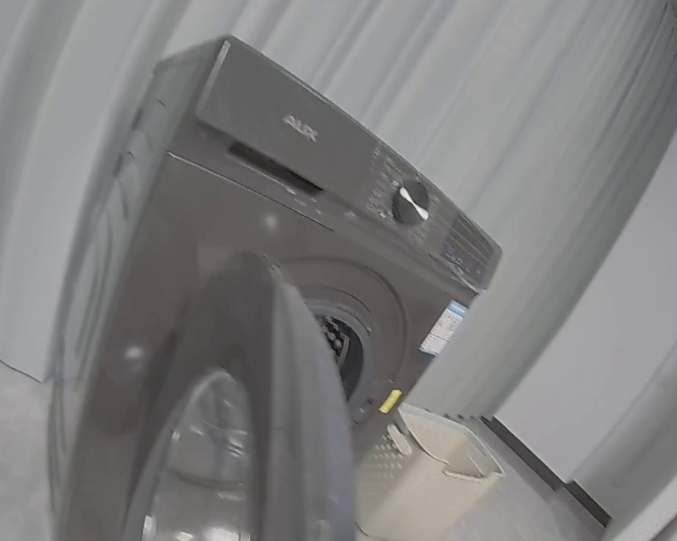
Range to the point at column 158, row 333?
0.418 m.
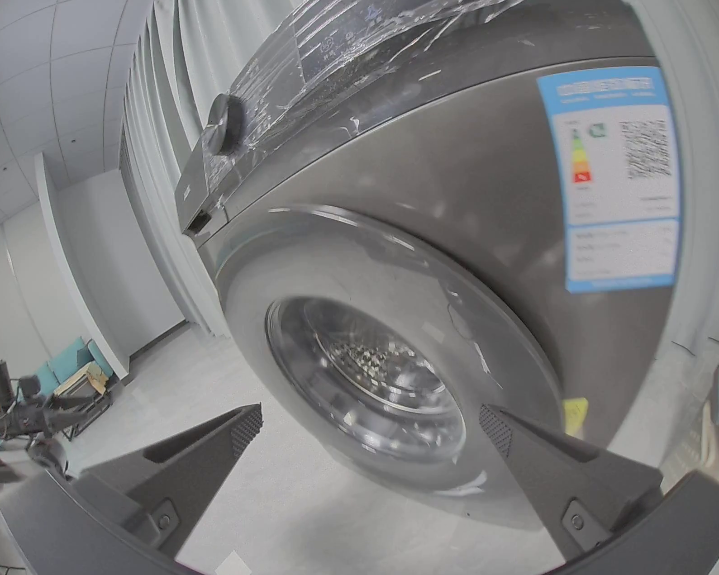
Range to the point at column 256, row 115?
0.161 m.
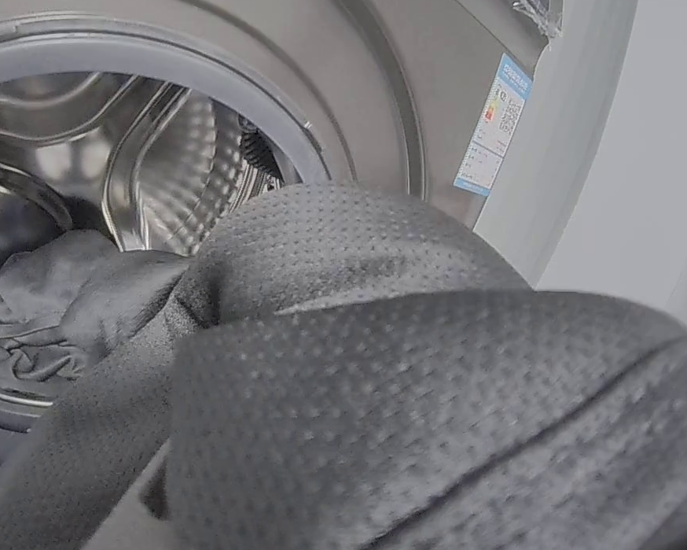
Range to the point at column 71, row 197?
0.393 m.
